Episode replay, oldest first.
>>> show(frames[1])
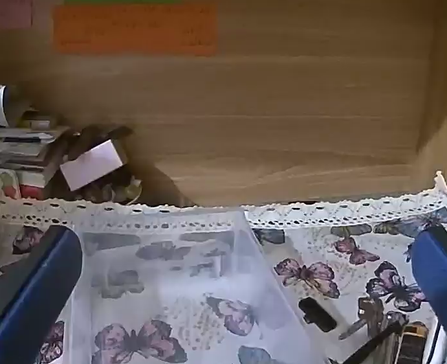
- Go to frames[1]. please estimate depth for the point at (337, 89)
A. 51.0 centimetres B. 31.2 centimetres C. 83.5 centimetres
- A. 51.0 centimetres
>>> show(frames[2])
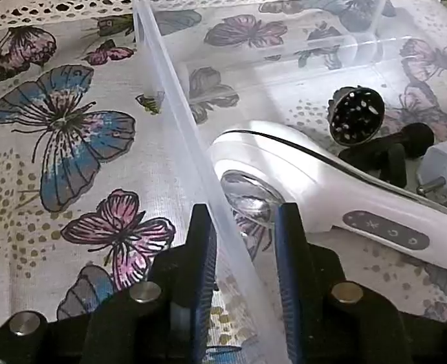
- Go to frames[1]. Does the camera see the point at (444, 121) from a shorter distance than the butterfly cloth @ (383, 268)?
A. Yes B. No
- B. No
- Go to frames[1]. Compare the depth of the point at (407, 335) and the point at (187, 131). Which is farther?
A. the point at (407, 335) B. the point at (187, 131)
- B. the point at (187, 131)
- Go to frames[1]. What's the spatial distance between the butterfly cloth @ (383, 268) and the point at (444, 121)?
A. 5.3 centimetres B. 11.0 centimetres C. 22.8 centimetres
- C. 22.8 centimetres
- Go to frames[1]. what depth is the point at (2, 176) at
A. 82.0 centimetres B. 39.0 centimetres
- B. 39.0 centimetres
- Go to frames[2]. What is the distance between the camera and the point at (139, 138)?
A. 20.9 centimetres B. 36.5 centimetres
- A. 20.9 centimetres
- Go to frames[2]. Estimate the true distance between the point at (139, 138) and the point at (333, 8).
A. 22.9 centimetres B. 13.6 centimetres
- B. 13.6 centimetres
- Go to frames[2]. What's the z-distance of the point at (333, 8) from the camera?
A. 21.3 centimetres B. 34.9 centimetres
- A. 21.3 centimetres
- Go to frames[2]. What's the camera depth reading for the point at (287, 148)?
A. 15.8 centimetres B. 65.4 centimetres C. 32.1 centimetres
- A. 15.8 centimetres
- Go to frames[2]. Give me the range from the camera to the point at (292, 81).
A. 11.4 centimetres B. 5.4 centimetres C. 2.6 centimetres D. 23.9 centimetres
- D. 23.9 centimetres
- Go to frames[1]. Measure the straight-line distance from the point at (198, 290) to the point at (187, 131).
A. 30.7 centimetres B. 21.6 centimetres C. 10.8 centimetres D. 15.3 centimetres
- B. 21.6 centimetres
